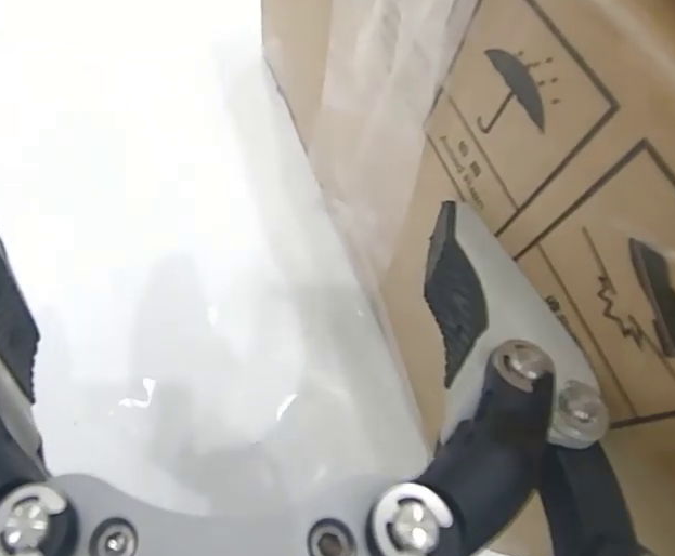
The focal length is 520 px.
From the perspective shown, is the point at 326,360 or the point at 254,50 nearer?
the point at 326,360

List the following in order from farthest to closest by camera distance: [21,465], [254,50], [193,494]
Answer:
[254,50] > [193,494] > [21,465]

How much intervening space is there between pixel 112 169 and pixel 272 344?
0.11 meters

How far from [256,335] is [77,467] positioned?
8.2 centimetres

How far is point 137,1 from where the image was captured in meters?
0.27

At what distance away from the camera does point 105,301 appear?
0.683 ft

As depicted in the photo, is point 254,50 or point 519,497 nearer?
point 519,497

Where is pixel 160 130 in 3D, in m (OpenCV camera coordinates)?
(-0.085, -0.072, 0.239)

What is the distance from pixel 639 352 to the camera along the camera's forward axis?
98 mm

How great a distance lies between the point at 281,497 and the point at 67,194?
0.511 ft

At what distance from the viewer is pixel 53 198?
0.22 m

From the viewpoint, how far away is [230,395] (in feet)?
0.67

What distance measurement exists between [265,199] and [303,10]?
8.5 cm

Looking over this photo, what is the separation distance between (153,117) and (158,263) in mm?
80

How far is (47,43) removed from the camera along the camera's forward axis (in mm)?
248

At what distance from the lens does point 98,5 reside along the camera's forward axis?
262 millimetres

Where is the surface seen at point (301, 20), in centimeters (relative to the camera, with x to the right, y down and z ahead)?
(-1.2, -10.0, 18.9)

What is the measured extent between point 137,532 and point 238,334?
5.94 inches

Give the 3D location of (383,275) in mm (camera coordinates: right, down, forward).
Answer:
(16, -2, 200)

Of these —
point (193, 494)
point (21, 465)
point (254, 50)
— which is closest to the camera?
point (21, 465)

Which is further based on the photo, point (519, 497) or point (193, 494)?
point (193, 494)

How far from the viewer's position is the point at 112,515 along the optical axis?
6.3 cm

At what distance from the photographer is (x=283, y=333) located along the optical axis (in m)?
0.21
